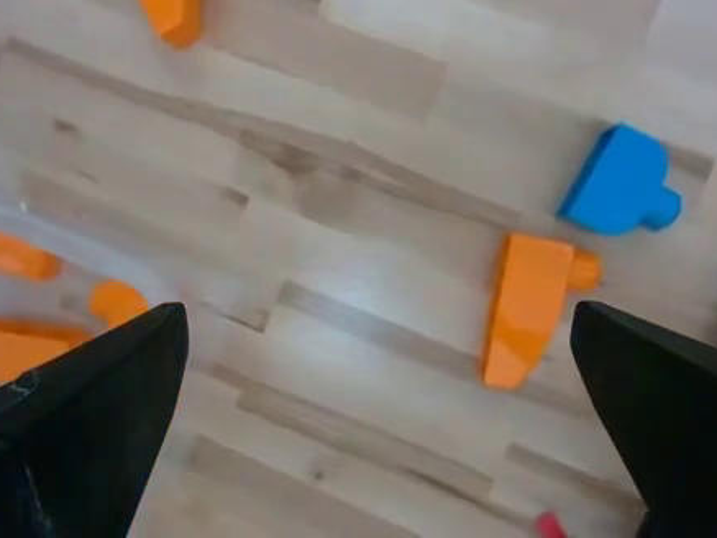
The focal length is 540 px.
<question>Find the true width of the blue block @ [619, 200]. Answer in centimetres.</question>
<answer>6.1 centimetres</answer>
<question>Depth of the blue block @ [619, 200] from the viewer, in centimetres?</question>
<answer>31.5 centimetres</answer>
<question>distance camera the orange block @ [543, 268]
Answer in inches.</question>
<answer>12.7 inches</answer>
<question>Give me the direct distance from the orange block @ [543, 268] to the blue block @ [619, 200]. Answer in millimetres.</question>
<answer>59 millimetres</answer>
